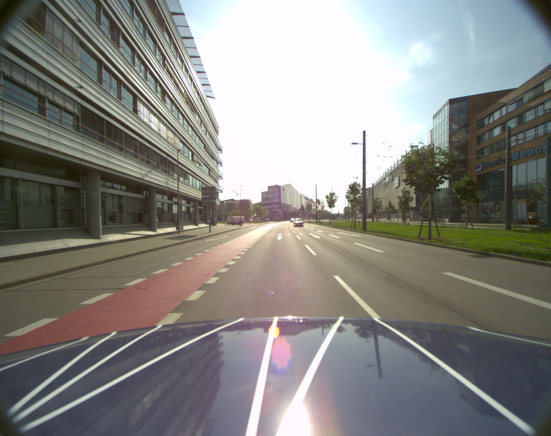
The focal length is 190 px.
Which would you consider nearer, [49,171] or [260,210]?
[49,171]

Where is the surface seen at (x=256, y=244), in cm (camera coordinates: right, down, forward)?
(-135, 161, 1304)

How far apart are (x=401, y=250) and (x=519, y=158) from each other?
1773 inches

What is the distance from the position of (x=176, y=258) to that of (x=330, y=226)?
23.0m

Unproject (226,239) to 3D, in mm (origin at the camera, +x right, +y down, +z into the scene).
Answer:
(-4252, 1651, 16257)

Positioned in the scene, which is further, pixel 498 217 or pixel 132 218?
pixel 498 217

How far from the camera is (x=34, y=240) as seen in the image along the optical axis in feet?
27.4

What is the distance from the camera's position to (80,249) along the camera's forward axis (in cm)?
994

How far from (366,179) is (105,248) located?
67.4 feet

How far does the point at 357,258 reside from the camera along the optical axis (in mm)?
7442

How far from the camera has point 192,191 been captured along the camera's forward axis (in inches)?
981

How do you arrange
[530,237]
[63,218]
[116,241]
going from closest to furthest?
1. [63,218]
2. [116,241]
3. [530,237]

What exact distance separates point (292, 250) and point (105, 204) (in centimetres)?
1257

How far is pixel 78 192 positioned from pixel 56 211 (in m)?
1.70

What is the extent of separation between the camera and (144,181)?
49.2 ft

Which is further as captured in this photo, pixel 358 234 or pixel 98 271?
pixel 358 234

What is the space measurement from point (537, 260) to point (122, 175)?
774 inches

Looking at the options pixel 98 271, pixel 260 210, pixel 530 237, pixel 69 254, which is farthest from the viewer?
pixel 260 210

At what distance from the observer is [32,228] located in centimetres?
873

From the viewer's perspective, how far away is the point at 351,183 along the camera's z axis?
22266 millimetres

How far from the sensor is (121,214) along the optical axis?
46.4 feet

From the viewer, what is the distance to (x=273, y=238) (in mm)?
16324

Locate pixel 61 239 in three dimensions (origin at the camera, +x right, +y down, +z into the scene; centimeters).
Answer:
(-1043, 94, 941)
